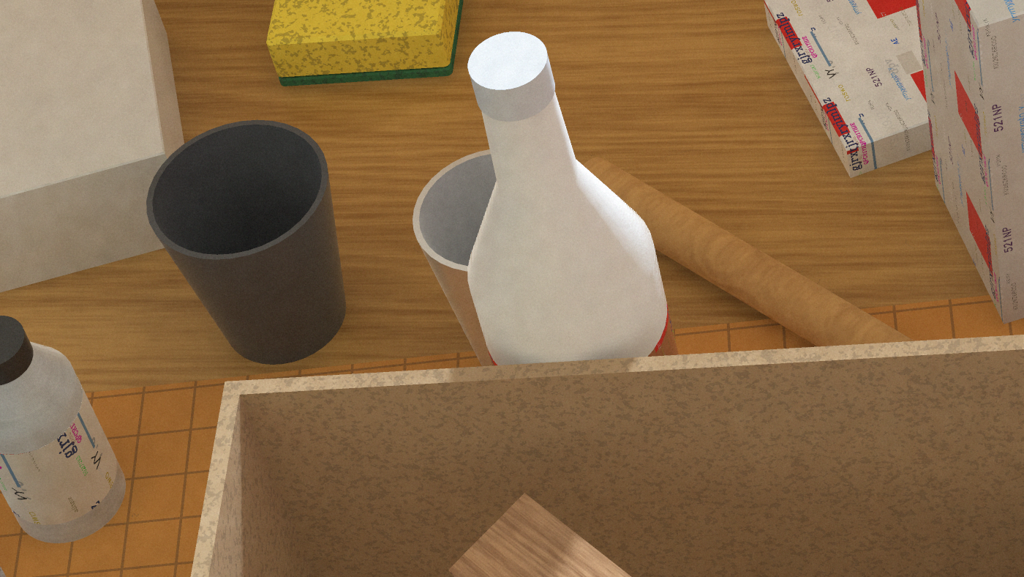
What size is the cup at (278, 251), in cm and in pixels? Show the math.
True size ≈ 11.7 cm
Edges: (200, 134), (334, 335)
Apparent size = sqrt((334 - 200)^2 + (335 - 134)^2) = 242 px
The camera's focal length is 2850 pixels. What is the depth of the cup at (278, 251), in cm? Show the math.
Depth = focal length * true size / apparent size = 2850 * 11.7 / 242 = 137.8 cm
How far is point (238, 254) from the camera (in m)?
1.305
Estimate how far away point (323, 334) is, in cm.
137.9
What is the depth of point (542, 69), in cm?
104.9
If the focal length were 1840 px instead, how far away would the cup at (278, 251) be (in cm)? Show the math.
Depth = focal length * true size / apparent size = 1840 * 11.7 / 242 = 89.0 cm
